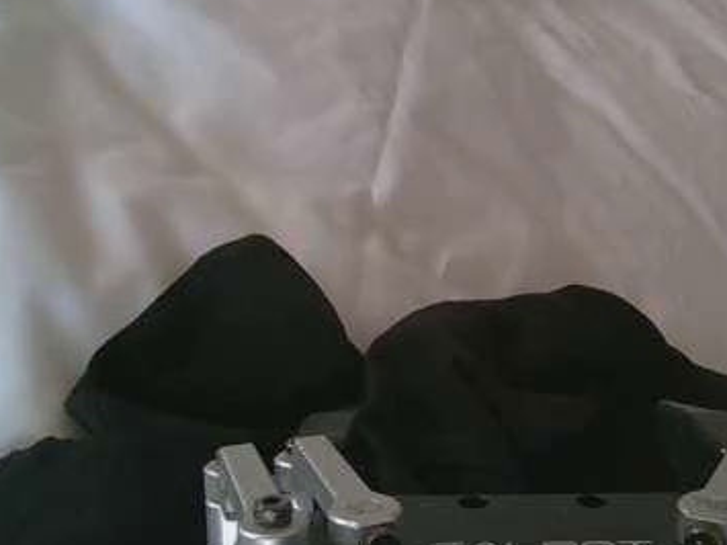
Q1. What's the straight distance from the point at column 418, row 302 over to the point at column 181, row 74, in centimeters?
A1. 15.3 centimeters

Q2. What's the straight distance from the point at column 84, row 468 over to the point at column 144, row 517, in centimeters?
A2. 1.9 centimeters

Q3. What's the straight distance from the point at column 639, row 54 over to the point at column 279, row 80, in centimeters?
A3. 35.0 centimeters

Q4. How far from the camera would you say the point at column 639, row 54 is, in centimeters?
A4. 60.8 centimeters

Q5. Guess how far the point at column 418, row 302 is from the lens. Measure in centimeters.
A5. 32.3 centimeters

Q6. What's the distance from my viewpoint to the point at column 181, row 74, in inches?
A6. 14.7 inches

